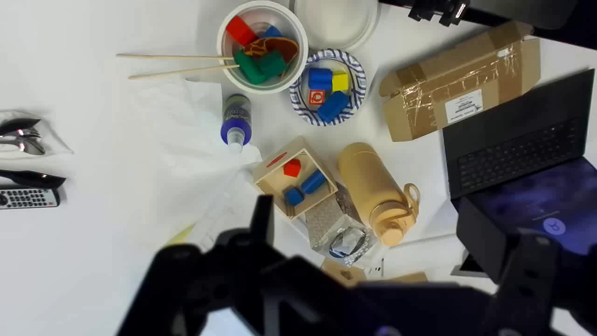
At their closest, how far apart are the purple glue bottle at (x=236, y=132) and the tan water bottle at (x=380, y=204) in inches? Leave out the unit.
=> 8.6
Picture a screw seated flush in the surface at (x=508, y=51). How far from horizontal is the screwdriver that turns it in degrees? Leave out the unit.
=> 88
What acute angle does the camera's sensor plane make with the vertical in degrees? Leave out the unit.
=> 60
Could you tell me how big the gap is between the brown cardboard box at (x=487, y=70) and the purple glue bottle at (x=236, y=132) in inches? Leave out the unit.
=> 9.9
